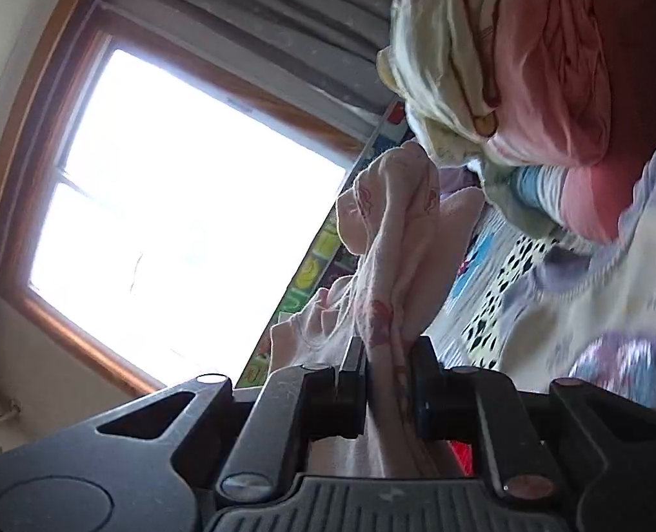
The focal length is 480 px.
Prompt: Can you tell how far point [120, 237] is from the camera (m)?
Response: Roughly 2.07 meters from the viewpoint.

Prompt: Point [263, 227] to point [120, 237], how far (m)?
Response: I'd say 0.71 meters.

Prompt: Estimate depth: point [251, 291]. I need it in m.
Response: Close to 2.00 meters.

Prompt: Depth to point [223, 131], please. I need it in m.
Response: Point [223, 131] sits about 1.90 meters away.

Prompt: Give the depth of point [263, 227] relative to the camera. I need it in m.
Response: 1.94 meters, roughly.

